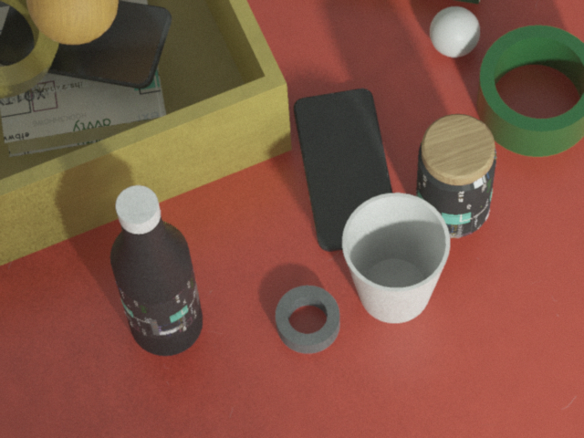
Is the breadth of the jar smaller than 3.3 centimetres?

No.

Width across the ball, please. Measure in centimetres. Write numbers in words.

Four centimetres.

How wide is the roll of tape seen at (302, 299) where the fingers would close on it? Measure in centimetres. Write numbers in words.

Five centimetres.

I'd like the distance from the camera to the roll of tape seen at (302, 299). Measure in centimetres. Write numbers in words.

One hundred sixty-three centimetres.

